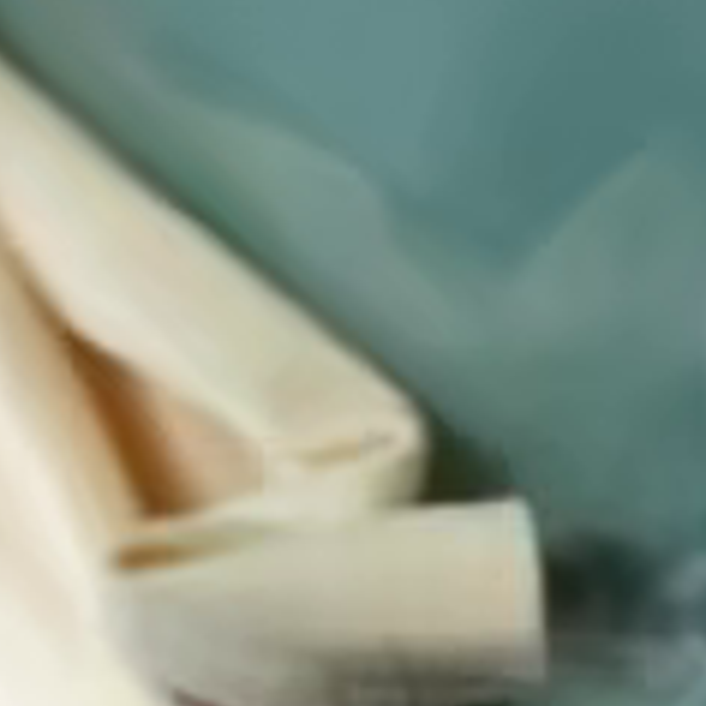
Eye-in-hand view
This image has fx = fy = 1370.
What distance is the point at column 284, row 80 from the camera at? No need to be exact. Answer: Around 13 cm.
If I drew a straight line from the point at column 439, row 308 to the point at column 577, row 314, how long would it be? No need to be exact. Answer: Looks like 2 cm.
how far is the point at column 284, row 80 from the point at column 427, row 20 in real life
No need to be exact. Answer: About 2 cm.
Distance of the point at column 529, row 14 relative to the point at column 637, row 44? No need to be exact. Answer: Close to 1 cm.
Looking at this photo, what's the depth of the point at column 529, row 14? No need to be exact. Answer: About 10 cm.
